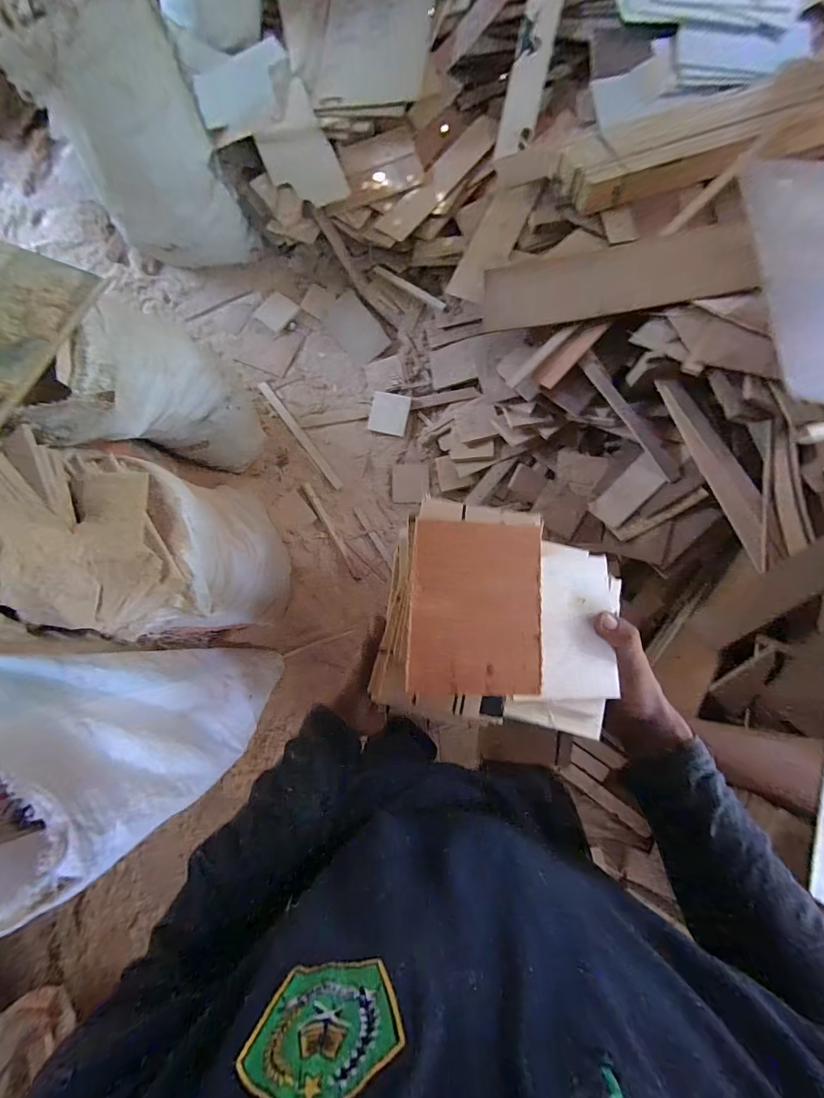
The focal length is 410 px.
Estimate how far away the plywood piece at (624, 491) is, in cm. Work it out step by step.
Edge pixels: (600, 521), (657, 464)
Real size ~ 21.7 cm
Size in pixels = sqrt((657 - 600)**2 + (521 - 464)**2) = 81 px
Depth = focal length * real size / size in pixels = 410 * 21.7 / 81 = 109.8 cm
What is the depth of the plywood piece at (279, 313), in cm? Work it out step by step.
Edge pixels: (288, 297), (266, 327)
Real size ~ 13.5 cm
Size in pixels = sqrt((288 - 266)**2 + (327 - 297)**2) = 37 px
Depth = focal length * real size / size in pixels = 410 * 13.5 / 37 = 149.6 cm
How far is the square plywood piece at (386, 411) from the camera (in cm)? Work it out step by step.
Edge pixels: (394, 393), (385, 435)
Real size ~ 14.8 cm
Size in pixels = sqrt((394 - 385)**2 + (435 - 393)**2) = 43 px
Depth = focal length * real size / size in pixels = 410 * 14.8 / 43 = 141.1 cm
